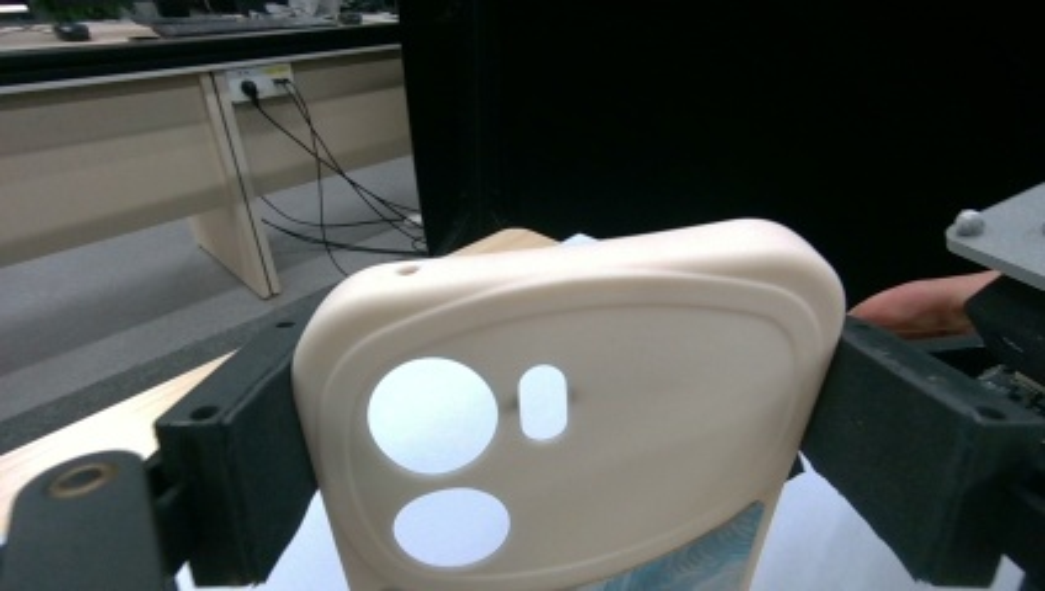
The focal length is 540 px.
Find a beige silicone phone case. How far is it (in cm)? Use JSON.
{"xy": [528, 471], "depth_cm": 8.4}
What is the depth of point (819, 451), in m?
0.088
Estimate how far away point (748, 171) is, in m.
0.943
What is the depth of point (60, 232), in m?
1.259
